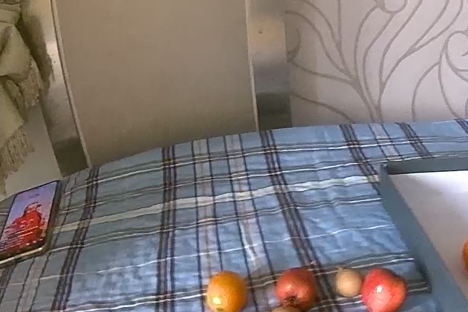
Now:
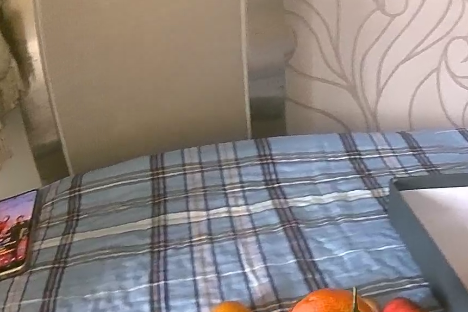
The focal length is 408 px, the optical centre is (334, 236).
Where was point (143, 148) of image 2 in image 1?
[156, 141]
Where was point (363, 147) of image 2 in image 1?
[362, 137]
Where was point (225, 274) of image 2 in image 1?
[226, 251]
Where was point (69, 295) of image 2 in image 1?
[85, 271]
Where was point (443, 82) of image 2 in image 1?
[445, 75]
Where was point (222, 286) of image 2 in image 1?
[223, 261]
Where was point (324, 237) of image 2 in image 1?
[319, 218]
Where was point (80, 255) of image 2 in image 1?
[95, 237]
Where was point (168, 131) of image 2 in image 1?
[180, 125]
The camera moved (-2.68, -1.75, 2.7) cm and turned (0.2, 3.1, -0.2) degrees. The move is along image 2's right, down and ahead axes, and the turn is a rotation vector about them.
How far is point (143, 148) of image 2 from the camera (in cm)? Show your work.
Same point in image 1: (156, 141)
Lens distortion: too large to triangulate
Estimated depth: about 53.2 cm
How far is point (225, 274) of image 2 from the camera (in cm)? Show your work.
Same point in image 1: (226, 251)
Lens distortion: small
Without the rotation = (226, 251) rotated by (-0.2, -3.1, 0.2) degrees = (202, 252)
Shift in x = 202 - 225 = -23 px
Pixels from centre = 202 - 334 = -132 px
Depth = (focal length * move right - pixels from centre * move ahead) / shift = (408 * (-2.68) - (-132) * 2.7) / (-23) = (-1093.44 - (-356.4)) / (-23) = -737.04 / (-23) = 32.0 cm
